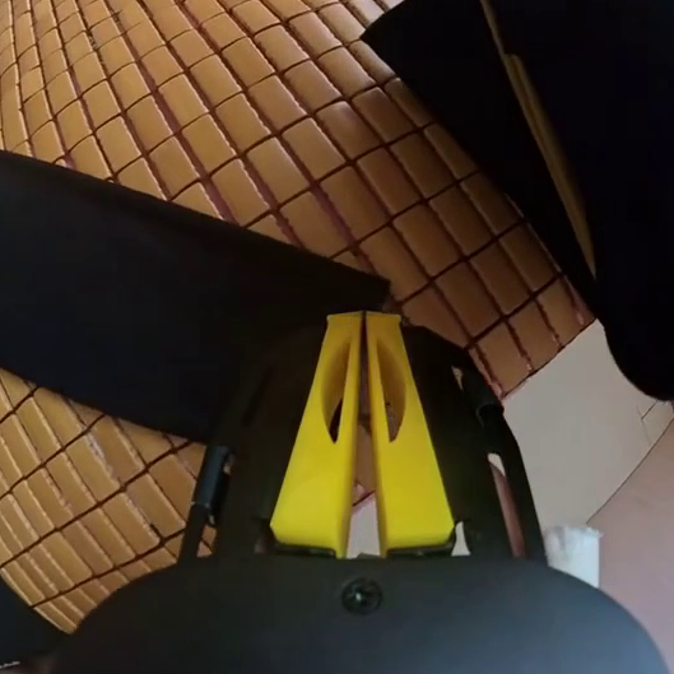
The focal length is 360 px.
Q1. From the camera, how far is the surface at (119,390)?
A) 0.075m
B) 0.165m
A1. B

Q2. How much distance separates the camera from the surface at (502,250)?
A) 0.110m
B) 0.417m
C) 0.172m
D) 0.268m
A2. C

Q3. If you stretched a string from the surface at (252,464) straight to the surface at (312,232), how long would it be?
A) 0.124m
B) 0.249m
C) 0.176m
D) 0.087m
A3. A

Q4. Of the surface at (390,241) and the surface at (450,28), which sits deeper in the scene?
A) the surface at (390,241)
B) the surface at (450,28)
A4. A

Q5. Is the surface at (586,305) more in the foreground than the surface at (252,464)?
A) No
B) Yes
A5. A

